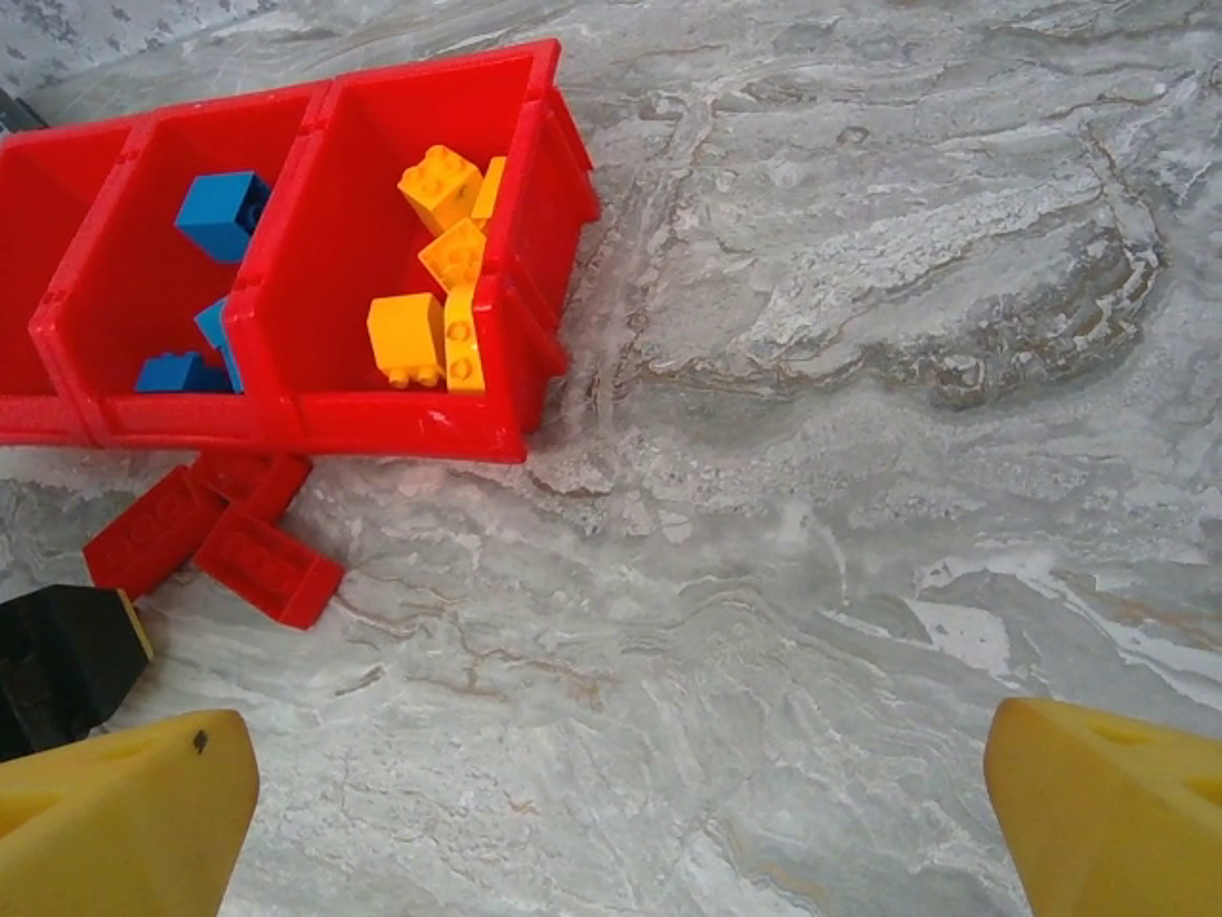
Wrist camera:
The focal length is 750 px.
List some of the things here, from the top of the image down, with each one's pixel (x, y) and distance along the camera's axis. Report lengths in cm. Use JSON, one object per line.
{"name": "red plastic bin", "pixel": [50, 182], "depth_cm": 44.7}
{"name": "yellow toy brick", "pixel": [443, 188], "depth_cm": 36.2}
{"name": "yellow toy brick", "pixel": [484, 207], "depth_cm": 35.5}
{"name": "blue toy brick", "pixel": [220, 213], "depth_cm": 36.7}
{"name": "yellow toy brick", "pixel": [455, 258], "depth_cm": 36.1}
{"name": "red plastic bin", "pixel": [115, 291], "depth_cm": 37.5}
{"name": "blue toy brick", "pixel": [209, 321], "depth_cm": 37.7}
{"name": "yellow toy brick", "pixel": [405, 333], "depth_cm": 34.5}
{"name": "yellow toy brick", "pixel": [464, 367], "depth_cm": 31.9}
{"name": "blue toy brick", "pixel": [176, 373], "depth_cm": 37.5}
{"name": "red toy brick", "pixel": [264, 486], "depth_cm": 34.6}
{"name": "red toy brick", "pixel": [165, 528], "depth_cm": 35.2}
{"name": "red toy brick", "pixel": [291, 583], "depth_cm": 31.9}
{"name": "black plastic part", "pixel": [69, 656], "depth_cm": 29.4}

